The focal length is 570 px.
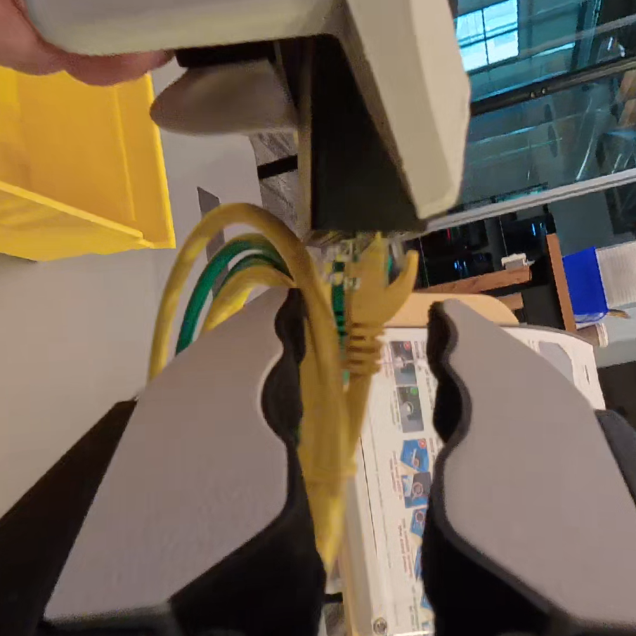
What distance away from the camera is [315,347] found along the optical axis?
0.129 meters

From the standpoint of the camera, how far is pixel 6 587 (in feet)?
0.217

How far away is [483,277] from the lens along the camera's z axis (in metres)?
2.663

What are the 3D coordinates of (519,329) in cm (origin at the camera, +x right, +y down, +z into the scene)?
(21.2, 1.3, 56.7)

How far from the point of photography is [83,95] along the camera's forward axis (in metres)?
0.430

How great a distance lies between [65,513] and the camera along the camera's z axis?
0.075 meters

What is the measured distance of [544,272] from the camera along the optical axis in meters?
1.813

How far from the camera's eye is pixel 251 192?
0.829m

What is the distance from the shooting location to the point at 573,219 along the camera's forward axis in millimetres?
4210

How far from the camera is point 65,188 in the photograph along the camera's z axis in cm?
42.6
